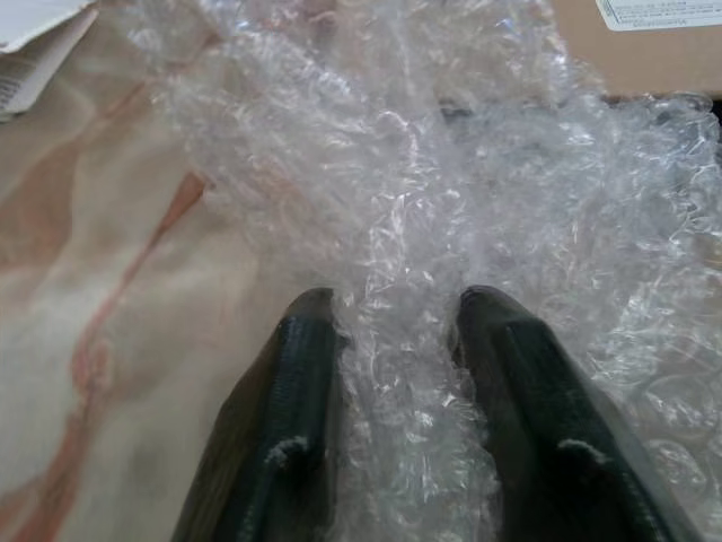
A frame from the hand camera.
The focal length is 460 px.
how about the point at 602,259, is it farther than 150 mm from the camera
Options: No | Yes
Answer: No
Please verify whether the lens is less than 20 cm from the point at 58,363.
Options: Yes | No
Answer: Yes
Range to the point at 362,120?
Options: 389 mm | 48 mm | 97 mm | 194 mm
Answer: 97 mm
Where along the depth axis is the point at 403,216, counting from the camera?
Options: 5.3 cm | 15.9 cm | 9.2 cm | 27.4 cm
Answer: 9.2 cm
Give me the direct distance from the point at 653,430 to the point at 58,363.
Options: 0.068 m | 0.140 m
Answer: 0.140 m
